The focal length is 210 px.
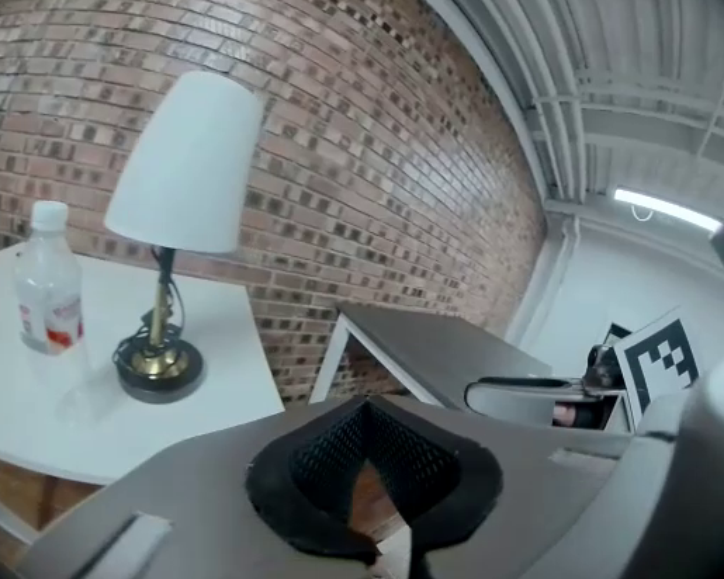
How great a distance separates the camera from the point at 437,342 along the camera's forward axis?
2.827 ft

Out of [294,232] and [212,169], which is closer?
[212,169]

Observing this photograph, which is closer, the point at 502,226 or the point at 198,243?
the point at 198,243

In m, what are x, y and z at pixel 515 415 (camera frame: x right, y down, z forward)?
(0.120, 0.100, 0.133)

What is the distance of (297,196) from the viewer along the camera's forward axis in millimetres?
657

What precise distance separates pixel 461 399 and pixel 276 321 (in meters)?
0.681

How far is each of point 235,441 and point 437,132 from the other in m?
1.231

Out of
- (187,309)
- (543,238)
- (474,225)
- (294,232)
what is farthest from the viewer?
(543,238)

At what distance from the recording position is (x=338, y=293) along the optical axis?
90.2 cm

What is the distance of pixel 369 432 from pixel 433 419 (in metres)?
0.036

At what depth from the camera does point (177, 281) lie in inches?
19.60

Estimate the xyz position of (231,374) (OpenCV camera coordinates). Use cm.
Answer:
(-21.5, 14.3, 30.7)

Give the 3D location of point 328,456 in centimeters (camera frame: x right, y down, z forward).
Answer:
(-1.4, 6.9, 7.5)

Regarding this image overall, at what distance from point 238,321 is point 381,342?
0.432 meters

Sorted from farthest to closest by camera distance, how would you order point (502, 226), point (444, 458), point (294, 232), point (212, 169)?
point (502, 226) > point (294, 232) > point (212, 169) > point (444, 458)

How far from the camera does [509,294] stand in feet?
7.671

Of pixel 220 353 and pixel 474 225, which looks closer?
pixel 220 353

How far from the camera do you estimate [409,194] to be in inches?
36.02

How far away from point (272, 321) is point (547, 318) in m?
3.418

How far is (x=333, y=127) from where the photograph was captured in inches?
24.46

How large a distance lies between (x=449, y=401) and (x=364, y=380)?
845mm

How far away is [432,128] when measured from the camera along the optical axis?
840 millimetres

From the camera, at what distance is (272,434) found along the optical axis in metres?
0.074
